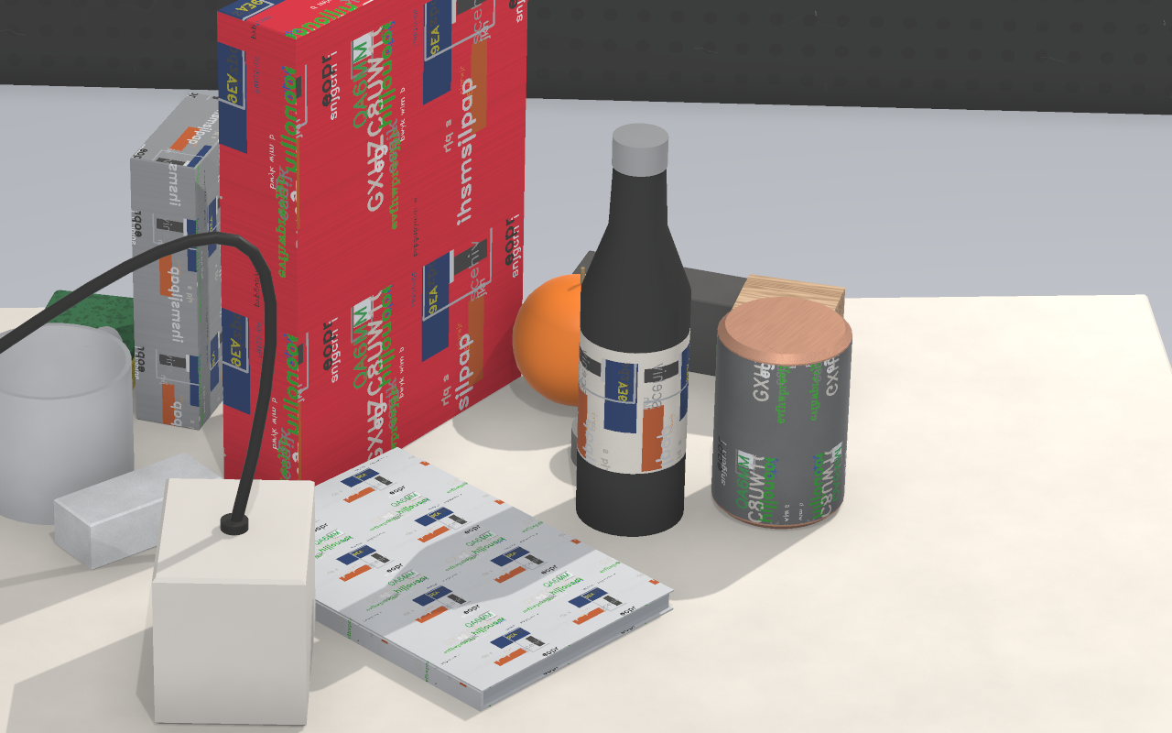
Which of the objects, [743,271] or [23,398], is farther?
[743,271]

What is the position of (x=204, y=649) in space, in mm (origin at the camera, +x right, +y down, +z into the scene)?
(-195, 144, 2631)

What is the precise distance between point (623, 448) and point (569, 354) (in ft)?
0.408

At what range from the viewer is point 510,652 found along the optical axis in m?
2.699

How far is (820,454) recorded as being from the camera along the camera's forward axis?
282.0cm

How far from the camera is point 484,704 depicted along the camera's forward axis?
2.675 meters

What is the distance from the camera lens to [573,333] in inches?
114.62

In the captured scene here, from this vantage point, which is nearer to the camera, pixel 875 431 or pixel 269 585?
pixel 269 585

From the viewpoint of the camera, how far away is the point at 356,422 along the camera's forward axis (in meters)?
2.864

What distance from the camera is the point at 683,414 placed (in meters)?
2.813

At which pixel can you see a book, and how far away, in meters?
(464,581), 2.761 meters

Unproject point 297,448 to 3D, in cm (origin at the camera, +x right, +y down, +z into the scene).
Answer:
(-15.9, 4.5, 282.7)

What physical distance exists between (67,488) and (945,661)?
0.492 m

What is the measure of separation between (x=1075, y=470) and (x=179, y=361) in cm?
50.9

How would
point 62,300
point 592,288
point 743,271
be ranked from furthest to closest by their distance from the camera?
point 743,271 > point 592,288 > point 62,300

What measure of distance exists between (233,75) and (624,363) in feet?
0.857

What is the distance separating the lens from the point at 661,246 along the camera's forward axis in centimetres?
276.2

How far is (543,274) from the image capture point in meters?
5.077
